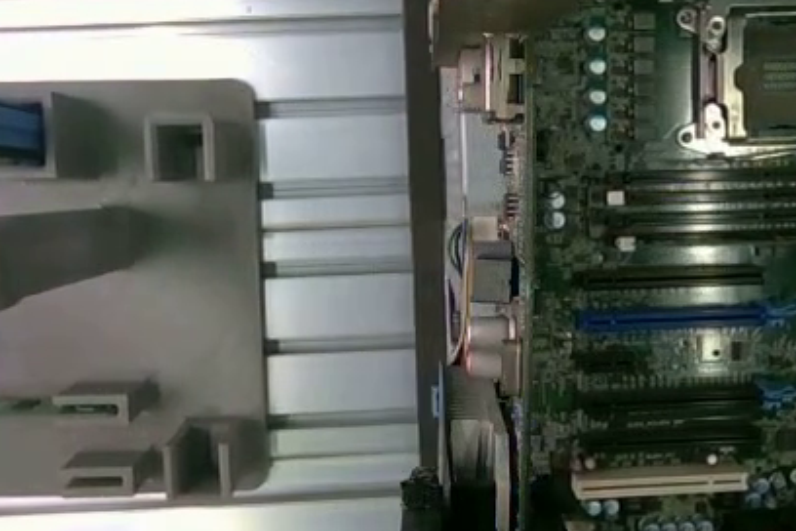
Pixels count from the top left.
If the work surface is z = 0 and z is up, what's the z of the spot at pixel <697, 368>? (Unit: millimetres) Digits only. 17
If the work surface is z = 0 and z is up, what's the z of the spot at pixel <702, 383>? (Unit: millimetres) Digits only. 17
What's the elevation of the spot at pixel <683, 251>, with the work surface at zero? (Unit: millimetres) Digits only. 19
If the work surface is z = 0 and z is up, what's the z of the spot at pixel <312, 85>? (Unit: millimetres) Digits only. 0
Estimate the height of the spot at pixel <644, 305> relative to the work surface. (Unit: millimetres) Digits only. 19
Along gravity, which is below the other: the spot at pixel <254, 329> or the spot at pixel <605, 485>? spot at pixel <254, 329>
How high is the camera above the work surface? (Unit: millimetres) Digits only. 389
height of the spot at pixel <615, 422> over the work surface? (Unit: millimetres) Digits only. 17
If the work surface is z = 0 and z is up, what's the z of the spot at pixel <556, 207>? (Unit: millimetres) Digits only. 21
